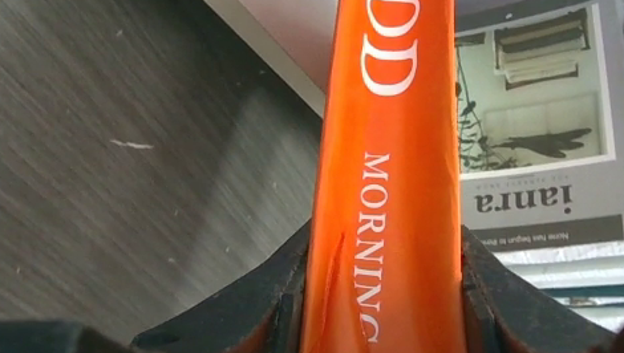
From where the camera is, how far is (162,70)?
12.53 inches

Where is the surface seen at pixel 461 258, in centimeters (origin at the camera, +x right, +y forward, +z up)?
(3.0, 11.3, -1.6)

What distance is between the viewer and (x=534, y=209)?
373 millimetres

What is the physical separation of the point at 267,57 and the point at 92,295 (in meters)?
0.140

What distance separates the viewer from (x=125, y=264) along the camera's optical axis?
283mm

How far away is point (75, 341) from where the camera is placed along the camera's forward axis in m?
0.042

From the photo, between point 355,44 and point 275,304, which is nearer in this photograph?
point 275,304

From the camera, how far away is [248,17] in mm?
283

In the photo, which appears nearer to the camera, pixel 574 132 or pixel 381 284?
pixel 381 284

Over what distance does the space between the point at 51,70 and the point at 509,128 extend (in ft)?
0.975

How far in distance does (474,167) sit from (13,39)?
29.3 centimetres

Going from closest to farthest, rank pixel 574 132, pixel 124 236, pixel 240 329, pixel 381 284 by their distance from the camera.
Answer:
1. pixel 240 329
2. pixel 381 284
3. pixel 124 236
4. pixel 574 132

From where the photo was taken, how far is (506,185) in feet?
1.288

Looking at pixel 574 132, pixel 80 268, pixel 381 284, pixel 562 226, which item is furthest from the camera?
pixel 574 132

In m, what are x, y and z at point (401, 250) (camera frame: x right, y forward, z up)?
(0.017, 0.106, -0.014)

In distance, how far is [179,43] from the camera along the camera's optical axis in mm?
333

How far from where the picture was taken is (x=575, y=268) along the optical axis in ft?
1.242

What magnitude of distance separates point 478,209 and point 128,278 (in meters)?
0.234

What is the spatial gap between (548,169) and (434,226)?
12.09 inches

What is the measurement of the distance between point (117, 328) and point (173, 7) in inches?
6.81

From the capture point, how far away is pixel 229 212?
34.6 cm

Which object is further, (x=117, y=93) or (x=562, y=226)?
(x=562, y=226)

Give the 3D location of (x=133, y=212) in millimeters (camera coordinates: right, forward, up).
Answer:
(-84, 291, -17)
